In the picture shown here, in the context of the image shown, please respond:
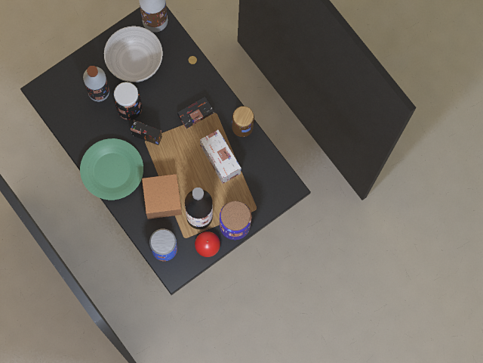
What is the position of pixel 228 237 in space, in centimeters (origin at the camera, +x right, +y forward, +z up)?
(-3.8, 336.2, -16.0)

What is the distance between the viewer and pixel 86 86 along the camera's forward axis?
3.367m

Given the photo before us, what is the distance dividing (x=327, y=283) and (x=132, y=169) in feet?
3.833

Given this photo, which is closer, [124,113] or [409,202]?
[124,113]

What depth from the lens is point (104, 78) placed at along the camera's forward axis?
334.5 cm

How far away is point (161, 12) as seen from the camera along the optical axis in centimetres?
339.8

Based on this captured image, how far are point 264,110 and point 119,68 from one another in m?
1.077

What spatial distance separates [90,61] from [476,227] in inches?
65.63

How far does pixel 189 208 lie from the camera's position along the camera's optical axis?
10.462 ft

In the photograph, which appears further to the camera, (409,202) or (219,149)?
(409,202)

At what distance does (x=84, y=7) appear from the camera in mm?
4542

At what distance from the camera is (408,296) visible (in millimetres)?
4306

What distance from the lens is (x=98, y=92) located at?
3.388 metres

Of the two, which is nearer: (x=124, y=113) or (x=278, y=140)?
(x=124, y=113)

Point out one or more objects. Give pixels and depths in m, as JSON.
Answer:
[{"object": "jar", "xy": [243, 121], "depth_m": 3.338}]

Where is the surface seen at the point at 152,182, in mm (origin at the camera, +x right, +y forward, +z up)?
(-251, 3331, -3)

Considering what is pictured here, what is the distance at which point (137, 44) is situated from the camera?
350.2cm

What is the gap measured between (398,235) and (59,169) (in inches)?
50.46
